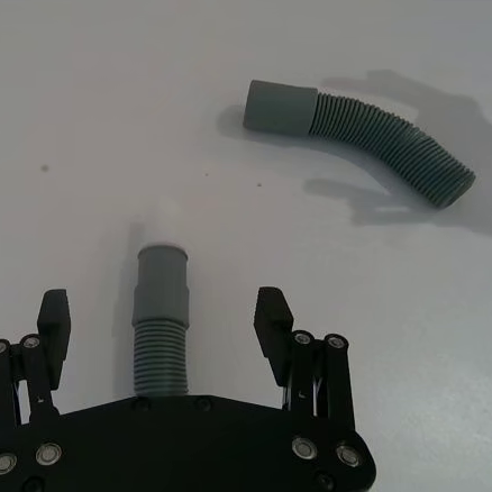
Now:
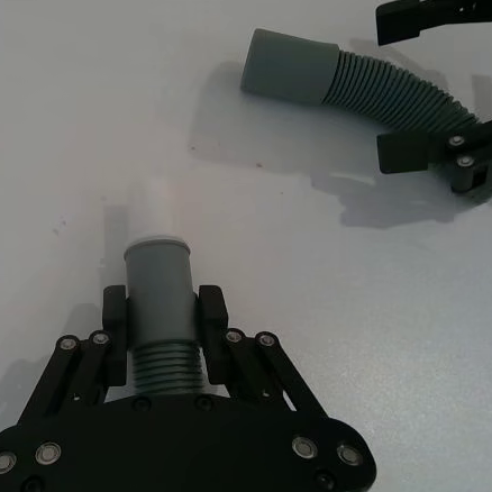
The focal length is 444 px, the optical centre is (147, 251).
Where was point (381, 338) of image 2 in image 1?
[360, 317]
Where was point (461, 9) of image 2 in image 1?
moved
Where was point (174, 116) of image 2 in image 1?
[190, 151]
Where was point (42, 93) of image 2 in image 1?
[87, 139]
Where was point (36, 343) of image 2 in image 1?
[88, 326]
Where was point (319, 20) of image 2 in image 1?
[308, 67]
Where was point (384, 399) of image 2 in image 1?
[362, 364]
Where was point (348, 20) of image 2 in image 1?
[333, 65]
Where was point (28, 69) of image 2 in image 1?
[76, 121]
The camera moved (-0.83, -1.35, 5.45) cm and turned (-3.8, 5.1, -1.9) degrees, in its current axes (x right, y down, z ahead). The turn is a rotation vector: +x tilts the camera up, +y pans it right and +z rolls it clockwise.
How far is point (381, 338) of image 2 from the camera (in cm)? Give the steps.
Match in image 1: (360, 317)
Lens distortion: small
With the camera's turn undone = (360, 317) rotated by (3.8, -5.1, 1.9) degrees = (310, 291)
Disparity in x = 310 - 381 = -71 px
Pixels from centre = 310 - 147 = 163 px
Depth = (focal length * move right - pixels from centre * move ahead) / disparity = (444 * (-0.83) - 163 * 5.45) / (-71) = (-368.52 - 888.35) / (-71) = -1256.87 / (-71) = 17.7 cm
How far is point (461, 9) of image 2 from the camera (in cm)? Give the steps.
Match in image 1: it moved, so can't triangulate
Depth ~ 18.3 cm
